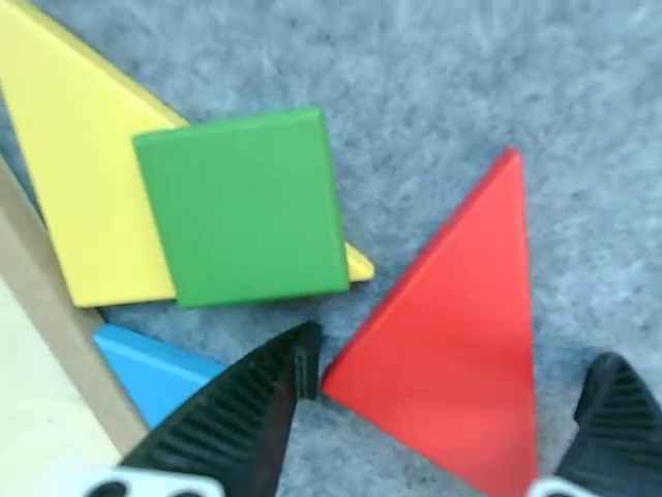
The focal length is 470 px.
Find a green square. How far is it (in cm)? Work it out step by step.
Pixel: (242, 188)
Opposite edges: (157, 225), (336, 197)
Size in the image = √((336 − 157)² + (225 − 197)²) = 181 px
Physical size ≈ 3.3 cm
Distance = focal length × physical size ÷ size in the image = 470 × 3.3 ÷ 181 = 8.6 cm
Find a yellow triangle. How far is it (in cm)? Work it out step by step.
Pixel: (77, 109)
Opposite edges: (69, 32), (157, 298)
Size in the image = √((157 − 69)² + (298 − 32)²) = 280 px
Physical size ≈ 5.4 cm
Distance = focal length × physical size ÷ size in the image = 470 × 5.4 ÷ 280 = 9.1 cm
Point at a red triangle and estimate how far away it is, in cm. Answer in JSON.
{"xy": [438, 367], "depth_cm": 10.2}
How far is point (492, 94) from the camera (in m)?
0.090
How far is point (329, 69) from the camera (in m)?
0.090
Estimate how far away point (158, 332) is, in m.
0.113
